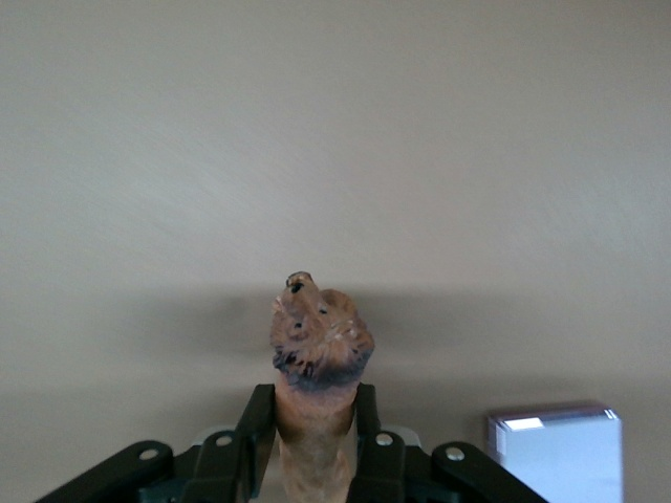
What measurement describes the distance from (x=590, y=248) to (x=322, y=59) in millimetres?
183

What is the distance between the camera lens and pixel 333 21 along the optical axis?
0.210 meters

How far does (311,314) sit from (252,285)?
9.0 centimetres

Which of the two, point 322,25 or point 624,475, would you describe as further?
point 624,475

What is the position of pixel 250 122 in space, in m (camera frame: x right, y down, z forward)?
(-0.045, -0.068, 0.205)

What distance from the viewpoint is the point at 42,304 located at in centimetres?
19.4

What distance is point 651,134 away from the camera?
0.767 ft

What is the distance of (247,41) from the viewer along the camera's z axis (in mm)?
205

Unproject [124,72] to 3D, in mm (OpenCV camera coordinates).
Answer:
(-105, -90, 197)

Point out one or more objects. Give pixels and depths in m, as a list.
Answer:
- lion statue [317, 362]: 0.120 m

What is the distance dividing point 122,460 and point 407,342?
0.478 feet

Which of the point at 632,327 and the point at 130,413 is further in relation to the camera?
the point at 632,327

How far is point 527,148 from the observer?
0.737 feet

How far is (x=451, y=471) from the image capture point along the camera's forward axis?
102mm

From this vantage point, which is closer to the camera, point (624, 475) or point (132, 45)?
point (132, 45)

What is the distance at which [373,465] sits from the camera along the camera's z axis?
0.341 feet

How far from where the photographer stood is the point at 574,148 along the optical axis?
228 millimetres

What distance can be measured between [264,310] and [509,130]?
16.5 centimetres
